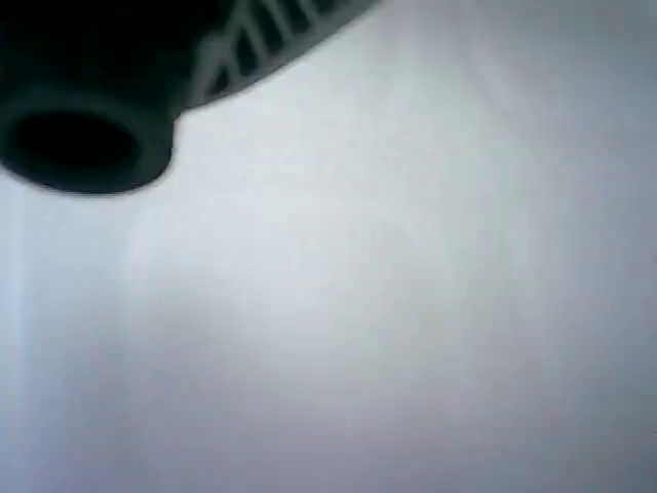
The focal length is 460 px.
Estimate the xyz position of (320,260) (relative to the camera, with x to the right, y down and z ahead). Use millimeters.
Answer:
(-1, 9, 188)

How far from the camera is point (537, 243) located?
7.08 inches

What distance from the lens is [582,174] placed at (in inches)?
6.55

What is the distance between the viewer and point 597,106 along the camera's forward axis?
0.510ft

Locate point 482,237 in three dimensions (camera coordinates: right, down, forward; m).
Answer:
(0.062, -0.001, 0.180)

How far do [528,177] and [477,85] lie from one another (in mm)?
38

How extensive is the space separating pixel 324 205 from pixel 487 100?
6.7cm

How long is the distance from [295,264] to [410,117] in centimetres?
7.3

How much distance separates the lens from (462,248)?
183mm

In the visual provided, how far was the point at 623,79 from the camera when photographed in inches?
5.95

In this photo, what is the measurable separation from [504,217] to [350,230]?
58 mm

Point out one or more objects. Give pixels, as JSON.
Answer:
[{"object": "sleeve", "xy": [83, 144]}]

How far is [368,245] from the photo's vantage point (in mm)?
184

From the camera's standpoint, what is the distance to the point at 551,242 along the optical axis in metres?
0.179

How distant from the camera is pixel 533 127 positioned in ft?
0.525
